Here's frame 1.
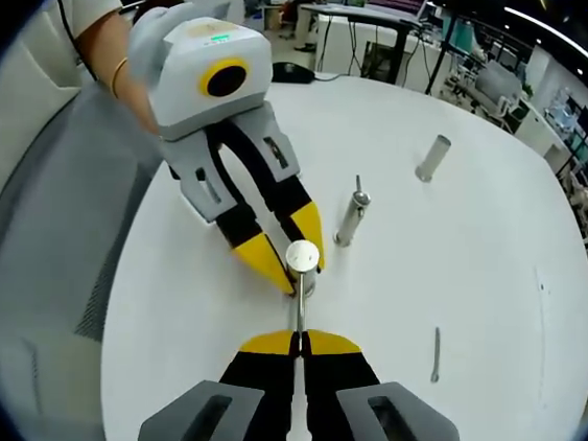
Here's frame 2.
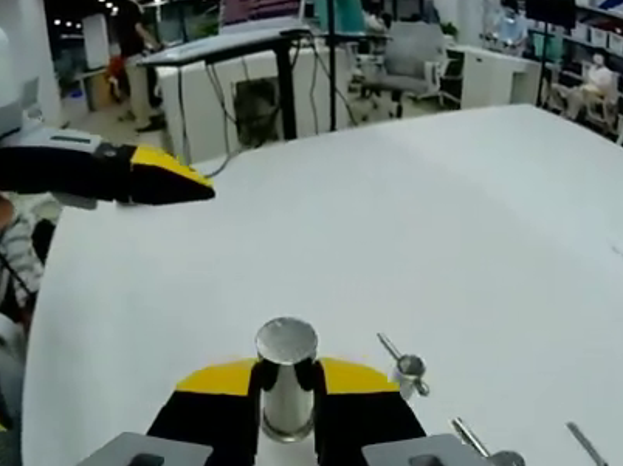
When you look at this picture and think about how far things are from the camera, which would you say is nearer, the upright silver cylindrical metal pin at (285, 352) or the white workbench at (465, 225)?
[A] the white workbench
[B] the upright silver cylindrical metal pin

[B]

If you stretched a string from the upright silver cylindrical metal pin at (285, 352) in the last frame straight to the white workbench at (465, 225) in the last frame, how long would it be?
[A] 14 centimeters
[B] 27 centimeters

[B]

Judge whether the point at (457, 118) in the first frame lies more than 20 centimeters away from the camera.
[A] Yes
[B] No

[A]

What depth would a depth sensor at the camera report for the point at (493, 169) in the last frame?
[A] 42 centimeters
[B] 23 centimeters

[A]

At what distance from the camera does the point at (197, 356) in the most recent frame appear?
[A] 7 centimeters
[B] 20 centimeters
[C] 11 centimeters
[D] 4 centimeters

[B]

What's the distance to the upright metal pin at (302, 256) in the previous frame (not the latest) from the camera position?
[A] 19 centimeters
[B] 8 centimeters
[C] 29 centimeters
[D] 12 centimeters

[D]

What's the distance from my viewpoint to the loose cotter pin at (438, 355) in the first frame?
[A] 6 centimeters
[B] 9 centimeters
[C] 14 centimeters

[C]

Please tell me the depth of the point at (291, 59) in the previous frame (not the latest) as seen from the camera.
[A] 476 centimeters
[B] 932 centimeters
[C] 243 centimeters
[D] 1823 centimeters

[C]

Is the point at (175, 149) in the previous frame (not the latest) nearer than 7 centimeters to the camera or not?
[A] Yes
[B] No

[B]

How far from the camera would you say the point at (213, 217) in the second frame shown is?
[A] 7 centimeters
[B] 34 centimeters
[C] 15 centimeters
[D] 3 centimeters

[B]

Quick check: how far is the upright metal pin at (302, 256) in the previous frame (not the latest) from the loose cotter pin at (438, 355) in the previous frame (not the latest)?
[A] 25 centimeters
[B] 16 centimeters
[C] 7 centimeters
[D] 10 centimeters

[B]

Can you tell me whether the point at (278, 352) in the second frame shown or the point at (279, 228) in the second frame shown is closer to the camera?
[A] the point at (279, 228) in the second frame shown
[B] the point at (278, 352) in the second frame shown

[B]

